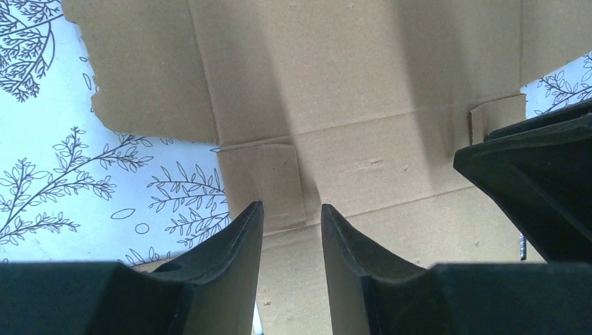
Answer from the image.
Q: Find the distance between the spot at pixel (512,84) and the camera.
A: 16.8cm
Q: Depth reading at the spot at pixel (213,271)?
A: 6.8cm
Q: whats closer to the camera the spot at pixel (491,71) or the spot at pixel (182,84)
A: The spot at pixel (182,84)
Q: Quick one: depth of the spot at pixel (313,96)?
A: 14.9cm
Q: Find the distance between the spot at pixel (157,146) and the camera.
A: 14.1cm
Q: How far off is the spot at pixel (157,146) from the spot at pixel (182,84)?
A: 3.1cm
